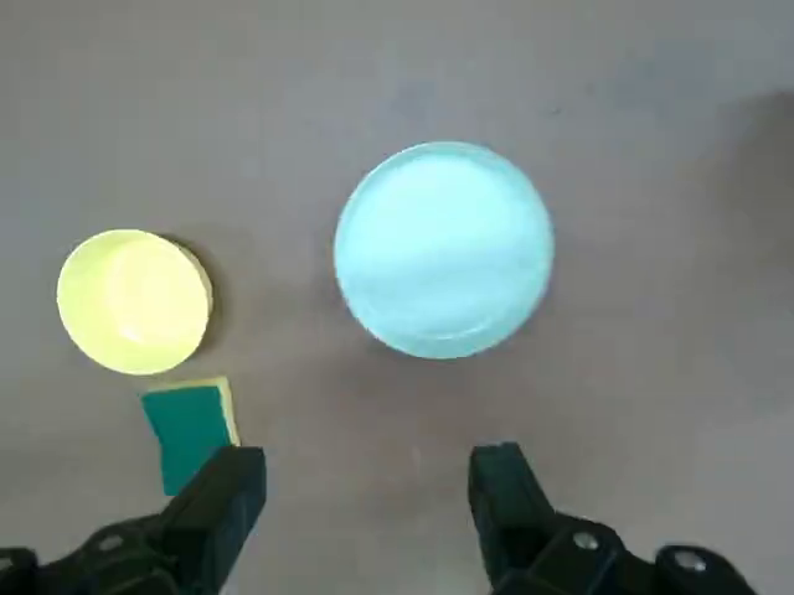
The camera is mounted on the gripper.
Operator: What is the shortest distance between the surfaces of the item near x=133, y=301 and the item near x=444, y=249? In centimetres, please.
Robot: 10.5
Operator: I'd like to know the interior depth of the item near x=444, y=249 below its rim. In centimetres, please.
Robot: 1.6
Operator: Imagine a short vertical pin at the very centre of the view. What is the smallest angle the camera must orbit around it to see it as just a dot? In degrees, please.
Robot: 11
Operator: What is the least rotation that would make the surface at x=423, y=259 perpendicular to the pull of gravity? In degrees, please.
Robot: 1
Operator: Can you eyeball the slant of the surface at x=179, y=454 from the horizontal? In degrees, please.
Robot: 1
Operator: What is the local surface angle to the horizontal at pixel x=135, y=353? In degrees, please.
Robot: 67
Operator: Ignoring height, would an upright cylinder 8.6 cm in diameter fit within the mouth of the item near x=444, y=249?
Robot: Yes.
